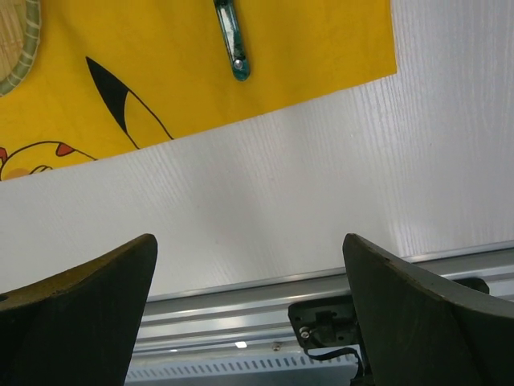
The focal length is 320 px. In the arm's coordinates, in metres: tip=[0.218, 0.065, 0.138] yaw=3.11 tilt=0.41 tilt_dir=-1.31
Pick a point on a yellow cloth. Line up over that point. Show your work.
Yellow cloth: pixel (311, 50)
Where the gripper would land: (270, 149)
Offset right in the image ≈ 0.027 m
Offset up in the image ≈ 0.076 m
Image right, in the arm's axes = (cos(yaw), sin(yaw)) = (cos(3.11), sin(3.11)) = (-1.000, 0.032)
Image up, in the arm's axes = (-sin(yaw), cos(yaw)) = (-0.032, -1.000)
Move = offset right × image right + offset up × image up = 0.027 × (-1.000, 0.032) + 0.076 × (-0.032, -1.000) = (-0.029, -0.075) m
New position = tip + move = (0.218, 0.065) + (-0.029, -0.075) = (0.189, -0.010) m
Length of the move = √((-0.029)² + (-0.075)²) = 0.080 m
Lined up already (within 0.02 m)? 0.080 ≥ 0.02, so no
